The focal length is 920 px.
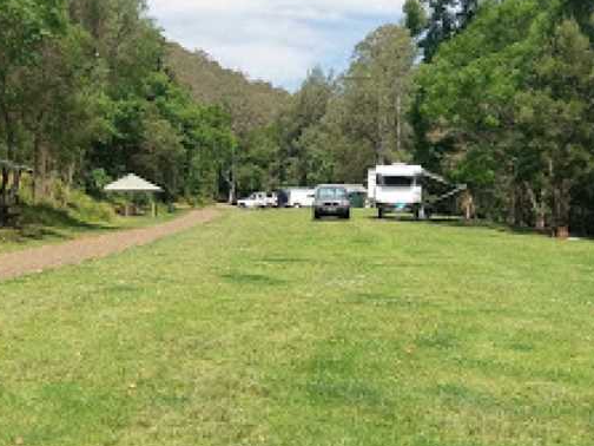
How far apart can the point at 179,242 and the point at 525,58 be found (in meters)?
22.9

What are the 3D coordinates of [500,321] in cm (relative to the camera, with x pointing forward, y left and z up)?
(1249, -273, -132)

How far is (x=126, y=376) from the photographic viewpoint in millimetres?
8642

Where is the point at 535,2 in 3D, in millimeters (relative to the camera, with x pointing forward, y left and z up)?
(46508, -12169, 11205)

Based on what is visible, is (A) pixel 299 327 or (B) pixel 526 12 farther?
(B) pixel 526 12

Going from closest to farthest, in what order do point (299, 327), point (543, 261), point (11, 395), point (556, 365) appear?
1. point (11, 395)
2. point (556, 365)
3. point (299, 327)
4. point (543, 261)

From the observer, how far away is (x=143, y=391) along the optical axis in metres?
8.14

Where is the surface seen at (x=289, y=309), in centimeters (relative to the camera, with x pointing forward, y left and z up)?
(1293, 11, -121)

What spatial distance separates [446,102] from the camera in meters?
46.1

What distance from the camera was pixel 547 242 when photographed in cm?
3512

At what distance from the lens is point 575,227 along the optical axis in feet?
173

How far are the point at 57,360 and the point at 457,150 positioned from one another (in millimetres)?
49142

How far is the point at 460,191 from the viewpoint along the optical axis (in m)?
60.2

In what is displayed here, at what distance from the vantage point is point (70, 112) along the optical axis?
132ft

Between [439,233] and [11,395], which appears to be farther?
[439,233]

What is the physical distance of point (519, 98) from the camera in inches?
1679

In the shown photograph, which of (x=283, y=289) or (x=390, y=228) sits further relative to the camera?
(x=390, y=228)

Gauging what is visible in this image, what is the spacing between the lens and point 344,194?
46.7 metres

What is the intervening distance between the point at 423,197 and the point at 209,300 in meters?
38.8

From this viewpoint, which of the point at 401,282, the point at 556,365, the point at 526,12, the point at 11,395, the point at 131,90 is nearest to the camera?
the point at 11,395

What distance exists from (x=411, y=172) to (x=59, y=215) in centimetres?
1883

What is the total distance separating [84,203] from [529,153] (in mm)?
24858

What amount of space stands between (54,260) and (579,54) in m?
27.8
